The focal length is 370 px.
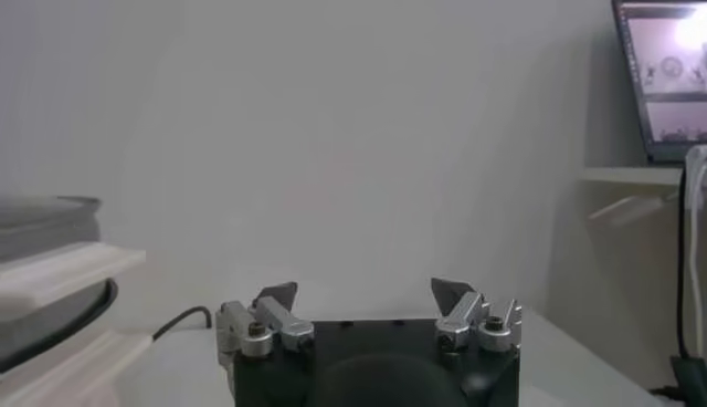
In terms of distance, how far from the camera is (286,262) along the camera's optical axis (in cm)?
55.9

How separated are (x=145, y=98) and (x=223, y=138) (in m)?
0.116

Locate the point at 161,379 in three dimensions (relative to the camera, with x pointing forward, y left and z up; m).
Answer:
(0.418, 0.225, -0.196)

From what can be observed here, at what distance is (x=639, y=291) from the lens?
64.7 centimetres

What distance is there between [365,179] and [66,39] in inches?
17.40

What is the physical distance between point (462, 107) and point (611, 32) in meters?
0.297

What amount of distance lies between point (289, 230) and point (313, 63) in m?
0.247

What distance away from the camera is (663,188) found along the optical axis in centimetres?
45.2

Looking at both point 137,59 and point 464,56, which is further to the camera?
point 464,56

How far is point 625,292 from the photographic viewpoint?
650mm

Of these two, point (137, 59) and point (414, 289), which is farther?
point (414, 289)

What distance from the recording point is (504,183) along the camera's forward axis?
1.970 ft

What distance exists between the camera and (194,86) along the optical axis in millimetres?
505

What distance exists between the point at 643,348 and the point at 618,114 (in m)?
0.431

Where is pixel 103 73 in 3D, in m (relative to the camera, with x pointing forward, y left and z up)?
(0.487, 0.342, 0.184)

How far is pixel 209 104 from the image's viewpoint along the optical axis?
51.2 centimetres

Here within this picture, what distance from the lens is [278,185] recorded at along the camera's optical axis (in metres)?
0.543

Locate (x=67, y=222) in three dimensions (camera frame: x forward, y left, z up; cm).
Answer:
(22.0, 17.6, -0.8)

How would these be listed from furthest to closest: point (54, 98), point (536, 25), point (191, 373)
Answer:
1. point (536, 25)
2. point (54, 98)
3. point (191, 373)

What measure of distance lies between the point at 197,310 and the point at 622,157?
746 mm

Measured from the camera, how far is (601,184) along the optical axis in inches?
23.21

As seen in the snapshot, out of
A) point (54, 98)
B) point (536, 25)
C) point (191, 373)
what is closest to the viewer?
point (191, 373)
